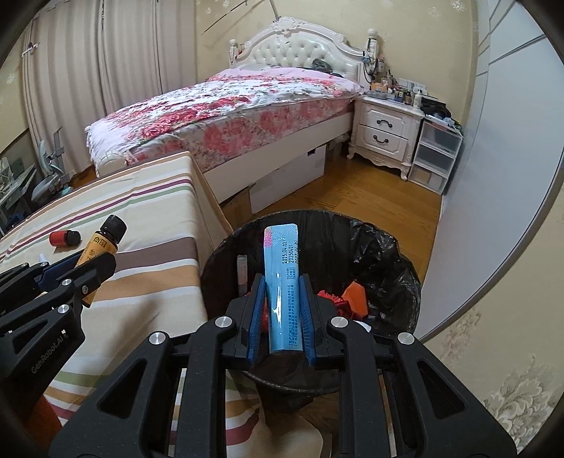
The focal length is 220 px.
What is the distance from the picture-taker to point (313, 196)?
1330 millimetres

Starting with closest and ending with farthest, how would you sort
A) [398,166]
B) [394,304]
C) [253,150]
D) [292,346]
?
1. [292,346]
2. [394,304]
3. [253,150]
4. [398,166]

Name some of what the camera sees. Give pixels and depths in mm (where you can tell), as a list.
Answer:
- black-bagged trash bin (384, 253): 281 mm
- pale wall panel (494, 175)
- blue flat packet (282, 285): 120 mm

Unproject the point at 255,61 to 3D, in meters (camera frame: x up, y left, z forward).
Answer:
(1.963, 0.321, 2.013)

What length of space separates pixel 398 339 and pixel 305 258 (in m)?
0.277

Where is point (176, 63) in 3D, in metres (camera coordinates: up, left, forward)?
(2.247, 1.459, 2.091)

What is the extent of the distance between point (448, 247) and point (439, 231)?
1.337 ft

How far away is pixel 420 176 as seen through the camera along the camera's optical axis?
142.4 centimetres

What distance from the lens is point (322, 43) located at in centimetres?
149.8

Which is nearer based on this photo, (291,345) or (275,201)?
(291,345)

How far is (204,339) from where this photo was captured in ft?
0.210

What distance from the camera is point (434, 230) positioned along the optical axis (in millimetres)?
1095

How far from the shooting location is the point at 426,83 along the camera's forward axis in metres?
1.234

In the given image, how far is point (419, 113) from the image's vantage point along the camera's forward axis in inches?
45.87

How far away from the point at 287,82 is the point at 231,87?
15.23 inches

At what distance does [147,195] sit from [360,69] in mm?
2015

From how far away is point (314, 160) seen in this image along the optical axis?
4.432 ft

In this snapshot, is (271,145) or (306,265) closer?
(306,265)
